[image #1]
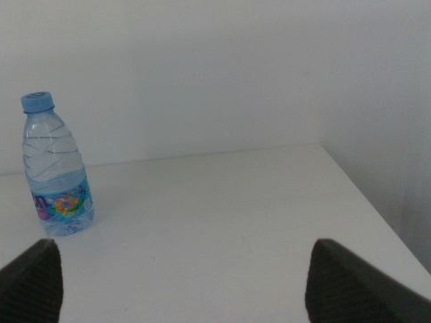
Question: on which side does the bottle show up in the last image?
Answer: left

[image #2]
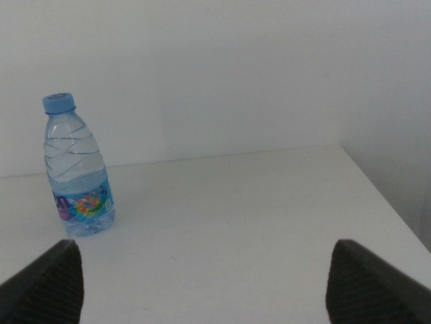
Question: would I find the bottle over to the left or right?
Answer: left

